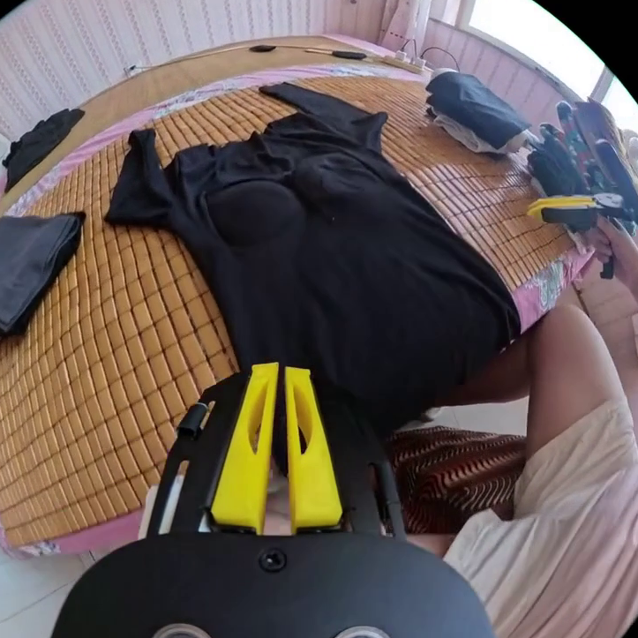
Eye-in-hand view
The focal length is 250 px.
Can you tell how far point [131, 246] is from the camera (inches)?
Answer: 14.7in.
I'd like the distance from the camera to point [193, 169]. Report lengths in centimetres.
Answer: 43.1cm.
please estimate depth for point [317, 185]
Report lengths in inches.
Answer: 15.8in.
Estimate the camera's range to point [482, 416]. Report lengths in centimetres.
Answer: 97.7cm.
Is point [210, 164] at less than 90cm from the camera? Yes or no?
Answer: Yes.
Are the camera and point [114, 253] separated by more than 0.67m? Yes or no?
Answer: No.
